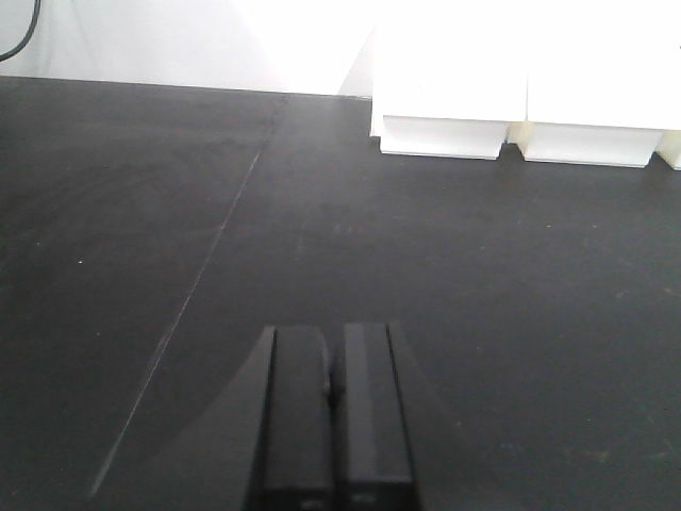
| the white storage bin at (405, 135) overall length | 12.7 centimeters |
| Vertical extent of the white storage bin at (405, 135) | 3.9 centimeters |
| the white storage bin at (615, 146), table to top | 4.2 centimeters |
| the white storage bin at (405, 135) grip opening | 4.1 centimeters |
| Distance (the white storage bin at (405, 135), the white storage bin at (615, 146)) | 21.6 centimeters |
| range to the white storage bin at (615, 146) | 55.4 centimeters |
